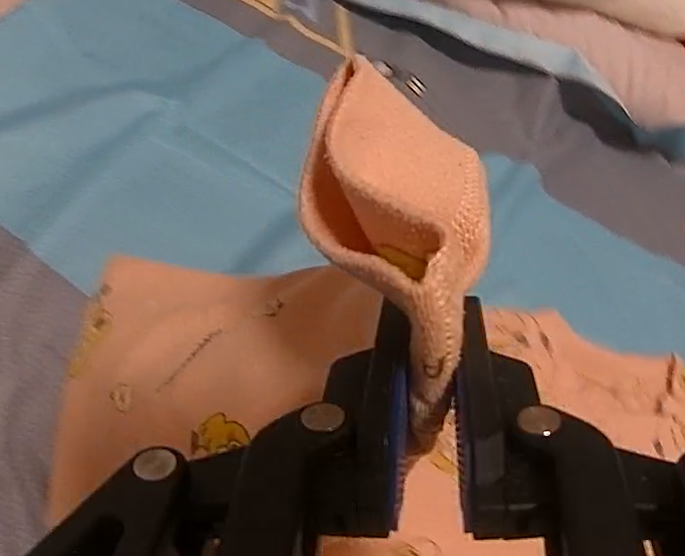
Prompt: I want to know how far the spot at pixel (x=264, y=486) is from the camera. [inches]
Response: 2.8

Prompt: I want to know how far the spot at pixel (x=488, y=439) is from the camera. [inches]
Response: 3.1

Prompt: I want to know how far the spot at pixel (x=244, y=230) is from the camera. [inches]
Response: 12.1

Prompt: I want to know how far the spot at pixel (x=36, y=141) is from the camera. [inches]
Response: 11.4

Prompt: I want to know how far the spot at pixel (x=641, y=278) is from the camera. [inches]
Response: 15.0

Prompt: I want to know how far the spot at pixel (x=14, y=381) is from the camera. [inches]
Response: 8.7

